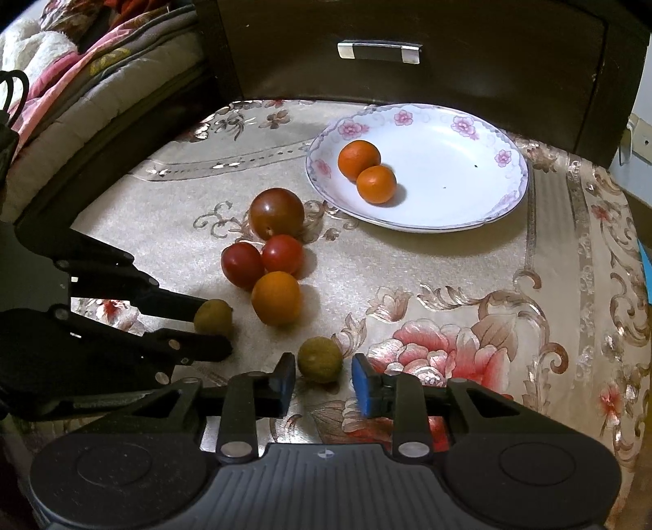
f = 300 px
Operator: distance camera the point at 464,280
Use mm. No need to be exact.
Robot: 181
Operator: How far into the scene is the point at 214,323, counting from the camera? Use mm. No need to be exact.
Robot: 174
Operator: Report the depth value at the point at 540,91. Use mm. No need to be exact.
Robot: 188
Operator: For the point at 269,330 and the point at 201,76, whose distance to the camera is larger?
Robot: point at 201,76
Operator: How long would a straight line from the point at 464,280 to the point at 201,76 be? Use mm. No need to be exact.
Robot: 471
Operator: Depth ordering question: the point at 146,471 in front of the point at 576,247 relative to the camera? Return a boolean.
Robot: true
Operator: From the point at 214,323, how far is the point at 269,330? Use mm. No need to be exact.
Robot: 35
